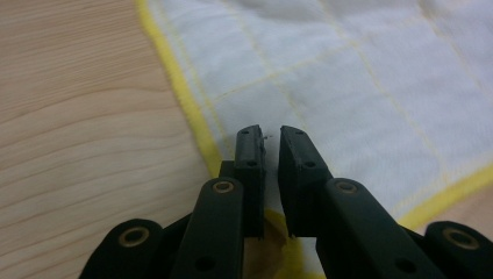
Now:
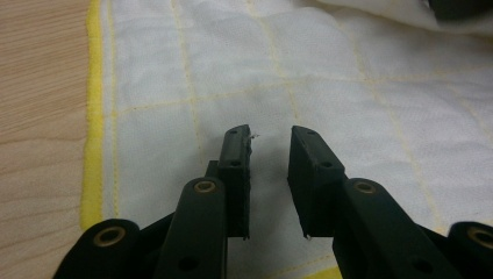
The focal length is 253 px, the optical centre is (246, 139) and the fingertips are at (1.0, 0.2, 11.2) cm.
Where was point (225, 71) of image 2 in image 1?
[293, 43]
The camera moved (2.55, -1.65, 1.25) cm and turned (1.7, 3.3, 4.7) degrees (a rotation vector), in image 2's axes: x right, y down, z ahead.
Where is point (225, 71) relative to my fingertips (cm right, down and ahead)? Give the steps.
In image 1: (293, 43)
Lens distortion: small
Corrected for the turn = (293, 43) rotated by (-1.7, -3.3, -4.7) degrees = (270, 49)
Disparity in x = 270 - 225 = 45 px
Pixels from centre = 270 - 246 = 24 px
Depth = (focal length * move right - pixels from centre * move ahead) / disparity = (253 * 2.55 - 24 * 1.25) / 45 = (645.15 - 30) / 45 = 615.15 / 45 = 13.7 cm
Right of the camera = (x - centre x) * depth / focal length = (225 - 246) * 13.7 / 253 = -1.1 cm
Down from the camera = (y - centre y) * depth / focal length = (71 - 139) * 13.7 / 253 = -3.7 cm
Offset = (right, down, depth) - fingertips = (-1.1, -3.7, 13.7) - (1.0, 0.2, 11.2) = (-2.1, -3.9, 2.5) cm
Between the fingers? no
